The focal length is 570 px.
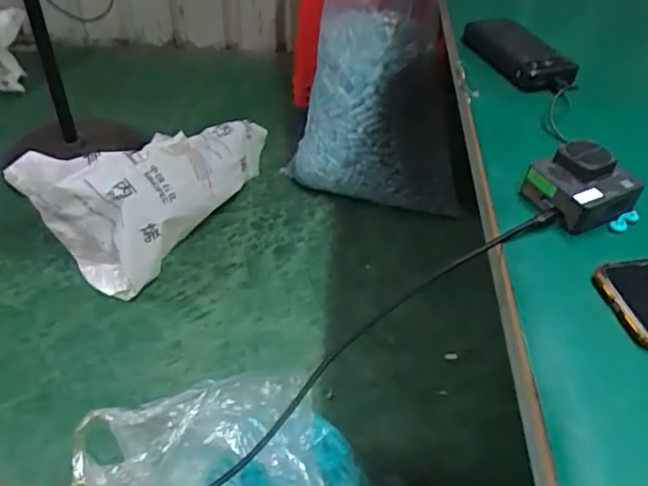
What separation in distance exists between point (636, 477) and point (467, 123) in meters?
0.43

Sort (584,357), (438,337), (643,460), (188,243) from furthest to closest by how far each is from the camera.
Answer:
(188,243), (438,337), (584,357), (643,460)

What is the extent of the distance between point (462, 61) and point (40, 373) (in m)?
1.05

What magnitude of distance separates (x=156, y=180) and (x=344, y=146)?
18.51 inches

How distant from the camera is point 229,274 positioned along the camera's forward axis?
1.41 meters

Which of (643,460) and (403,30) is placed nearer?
(643,460)

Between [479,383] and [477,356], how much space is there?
65mm

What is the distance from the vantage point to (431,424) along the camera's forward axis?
46.07 inches

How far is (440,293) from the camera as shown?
1.27 m

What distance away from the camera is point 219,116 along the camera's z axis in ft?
6.01

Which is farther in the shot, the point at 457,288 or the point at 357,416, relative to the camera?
the point at 457,288

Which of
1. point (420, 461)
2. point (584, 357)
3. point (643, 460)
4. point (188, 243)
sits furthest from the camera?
point (188, 243)

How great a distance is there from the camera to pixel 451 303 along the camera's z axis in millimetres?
1271

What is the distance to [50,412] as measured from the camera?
1.16 metres

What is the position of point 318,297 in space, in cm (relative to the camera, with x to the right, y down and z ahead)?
(-1.5, 13.2, 137.0)

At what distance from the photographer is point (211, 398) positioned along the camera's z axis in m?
0.70

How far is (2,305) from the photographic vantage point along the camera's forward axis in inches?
51.94

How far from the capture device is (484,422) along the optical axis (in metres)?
1.17

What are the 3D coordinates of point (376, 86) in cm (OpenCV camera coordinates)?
(12.2, -36.4, 132.1)

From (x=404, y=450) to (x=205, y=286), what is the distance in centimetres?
59.6

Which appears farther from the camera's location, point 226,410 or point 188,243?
point 188,243

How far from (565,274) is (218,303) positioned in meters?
0.98

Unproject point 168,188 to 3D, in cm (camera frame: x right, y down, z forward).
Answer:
(-35.1, -12.3, 126.6)
